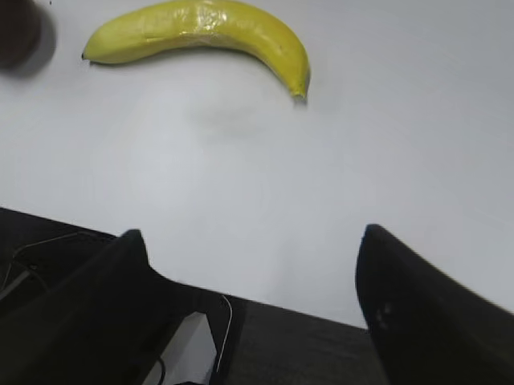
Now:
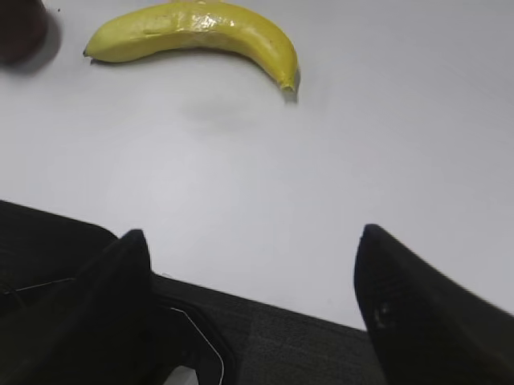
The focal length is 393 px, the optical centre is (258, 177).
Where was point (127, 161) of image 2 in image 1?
[137, 173]
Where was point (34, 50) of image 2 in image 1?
[29, 52]
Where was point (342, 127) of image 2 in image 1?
[354, 132]
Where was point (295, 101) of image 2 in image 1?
[305, 104]
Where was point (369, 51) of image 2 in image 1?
[385, 46]
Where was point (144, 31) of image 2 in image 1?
[145, 35]
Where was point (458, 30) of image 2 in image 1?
[480, 21]
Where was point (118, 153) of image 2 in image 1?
[127, 164]
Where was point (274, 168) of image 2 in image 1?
[284, 178]
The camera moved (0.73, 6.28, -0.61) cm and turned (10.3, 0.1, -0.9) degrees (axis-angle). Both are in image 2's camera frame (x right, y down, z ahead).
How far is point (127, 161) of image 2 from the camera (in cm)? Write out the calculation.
In image 1: (137, 173)
Lens distortion: small
Without the rotation = (137, 173) rotated by (-10.3, -0.1, 0.9) degrees = (134, 242)
Disparity in y = 242 - 161 = 81 px
Pixels from centre = 242 - 177 = 65 px
Depth = (focal length * move down - pixels from centre * move ahead) / disparity = (393 * 6.28 - 65 * (-0.61)) / 81 = (2468.04 - (-39.65)) / 81 = 2507.69 / 81 = 31.0 cm
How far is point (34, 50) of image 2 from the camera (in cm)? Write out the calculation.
In image 1: (29, 52)
Lens distortion: small
Without the rotation = (29, 52) rotated by (-10.3, -0.1, 0.9) degrees = (39, 123)
Disparity in y = 123 - 50 = 73 px
Pixels from centre = 123 - 177 = -54 px
Depth = (focal length * move down - pixels from centre * move ahead) / disparity = (393 * 6.28 - (-54) * (-0.61)) / 73 = (2468.04 - 32.94) / 73 = 2435.1 / 73 = 33.4 cm
